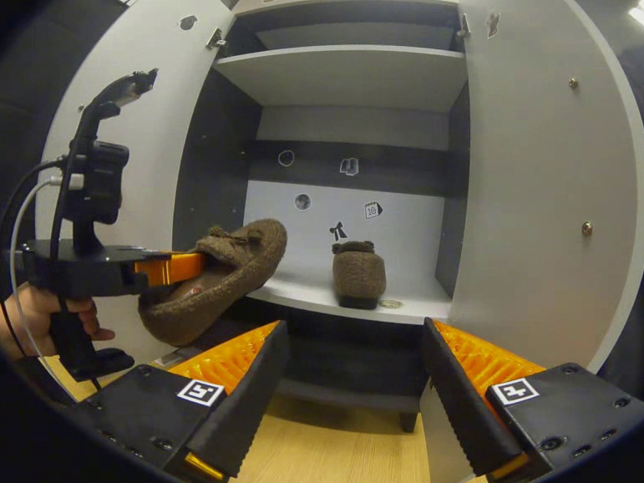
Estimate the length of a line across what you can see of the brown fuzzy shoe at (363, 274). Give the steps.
Physical size ≈ 7.1 cm
Endpoints: (333, 274), (385, 274)
Size in pixels = 385 − 333 = 52 px
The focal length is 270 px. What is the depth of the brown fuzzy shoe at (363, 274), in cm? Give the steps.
Distance = focal length × physical size / size in pixels = 270 × 7.1 / 52 = 36.9 cm
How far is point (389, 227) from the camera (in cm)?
60.2
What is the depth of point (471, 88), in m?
0.320
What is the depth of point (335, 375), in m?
0.394
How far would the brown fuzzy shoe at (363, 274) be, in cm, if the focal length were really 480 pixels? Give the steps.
Distance = focal length × physical size / size in pixels = 480 × 7.1 / 52 = 65.5 cm
